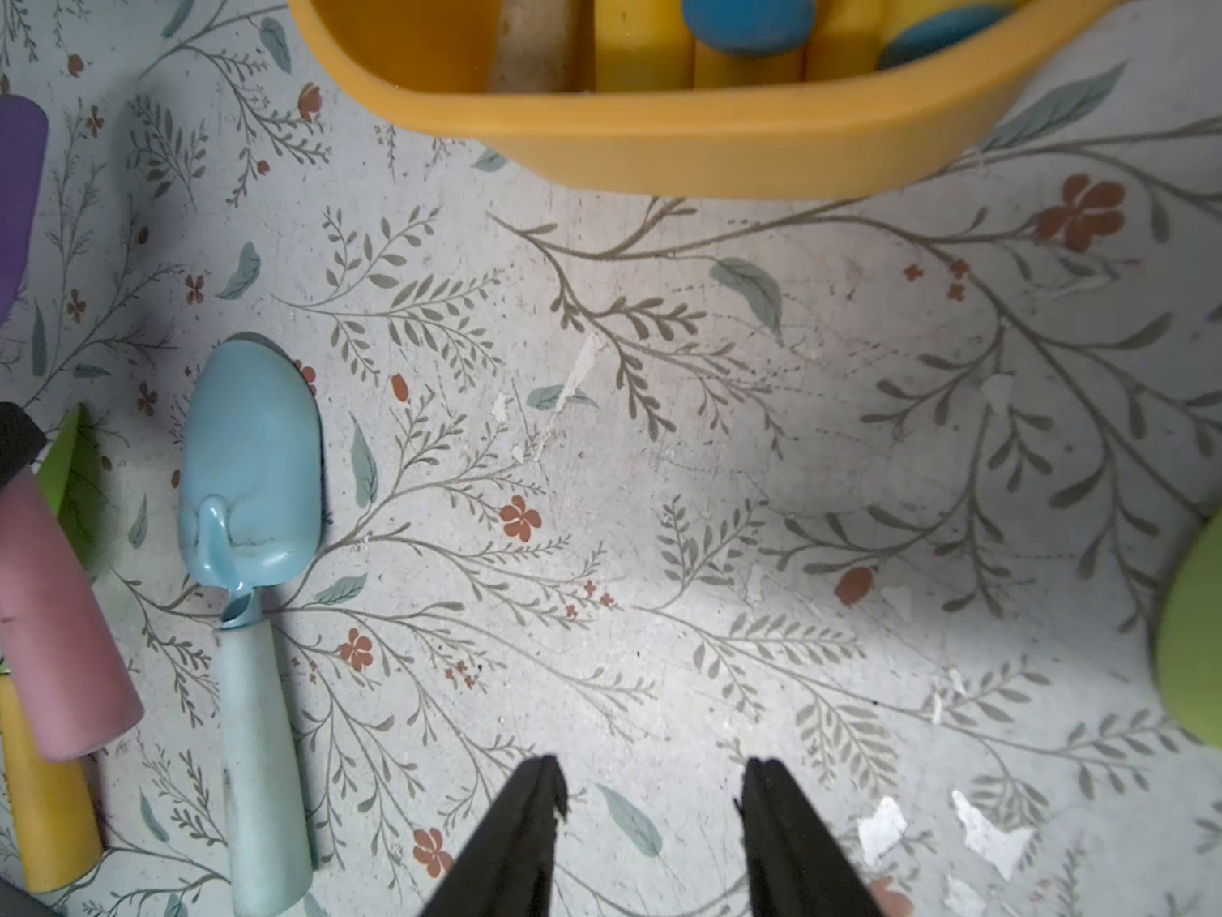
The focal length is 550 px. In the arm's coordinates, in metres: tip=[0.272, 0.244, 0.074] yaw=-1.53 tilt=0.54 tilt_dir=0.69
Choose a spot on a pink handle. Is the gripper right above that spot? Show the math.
Pink handle: at (82, 704)
Where the gripper would land: (738, 656)
Gap right in the picture: about -0.227 m
Gap up in the picture: about -0.030 m
Picture right, in the arm's axes = (cos(yaw), sin(yaw)) = (cos(-1.53), sin(-1.53)) = (0.041, -0.999)
Picture up, in the arm's axes = (-sin(yaw), cos(yaw)) = (0.999, 0.041)
Move = gap right * picture right + gap up * picture up = -0.227 * (0.041, -0.999) + (-0.030) * (0.999, 0.041) = (-0.039, 0.226) m
Goal = tip + move = (0.272, 0.244) + (-0.039, 0.226) = (0.233, 0.470) m
Distance to move = sqrt((-0.039)^2 + 0.226^2) = 0.229 m
Lined up (within 0.02 m)? 0.229 >= 0.02, so no
